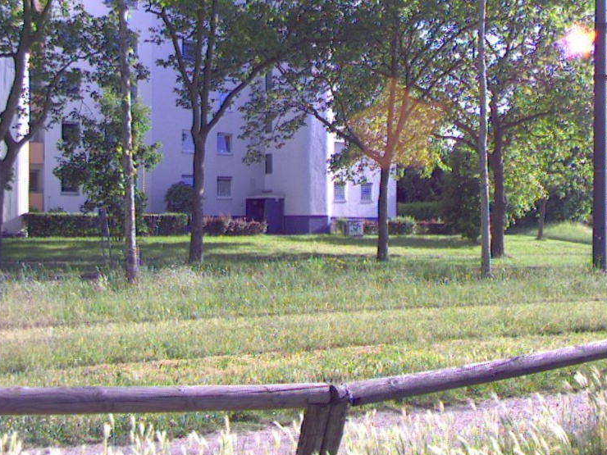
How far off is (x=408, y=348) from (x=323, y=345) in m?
0.91

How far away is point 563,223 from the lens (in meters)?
63.2

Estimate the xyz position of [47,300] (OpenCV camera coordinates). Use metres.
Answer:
(-3.64, 1.00, 11.23)

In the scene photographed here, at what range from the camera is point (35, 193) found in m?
44.8

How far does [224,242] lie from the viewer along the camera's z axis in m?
35.7

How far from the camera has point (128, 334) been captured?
28.4 feet

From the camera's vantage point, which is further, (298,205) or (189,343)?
(298,205)

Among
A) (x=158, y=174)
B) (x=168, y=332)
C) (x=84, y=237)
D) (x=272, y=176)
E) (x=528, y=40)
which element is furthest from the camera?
(x=272, y=176)

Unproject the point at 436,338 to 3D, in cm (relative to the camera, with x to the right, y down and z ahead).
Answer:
(146, 118, 911)

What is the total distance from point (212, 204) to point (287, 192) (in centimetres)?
497

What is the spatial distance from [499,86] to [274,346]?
2566 centimetres

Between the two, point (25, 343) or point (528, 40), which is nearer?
point (25, 343)

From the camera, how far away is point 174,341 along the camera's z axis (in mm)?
8459

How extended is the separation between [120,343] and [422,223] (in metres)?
50.5

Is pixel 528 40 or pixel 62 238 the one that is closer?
pixel 528 40

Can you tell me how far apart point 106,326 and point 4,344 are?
1.24 meters

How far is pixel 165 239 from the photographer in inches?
1389

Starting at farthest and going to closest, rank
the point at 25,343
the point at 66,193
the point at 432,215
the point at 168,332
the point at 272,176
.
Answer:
the point at 432,215 > the point at 272,176 > the point at 66,193 > the point at 168,332 > the point at 25,343

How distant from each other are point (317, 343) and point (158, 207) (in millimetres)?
36619

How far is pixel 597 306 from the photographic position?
12.2 m

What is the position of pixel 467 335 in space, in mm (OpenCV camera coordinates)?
(1838, 1176, 9293)

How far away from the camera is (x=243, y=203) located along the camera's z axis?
5378cm

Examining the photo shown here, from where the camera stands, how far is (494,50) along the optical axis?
3641 centimetres
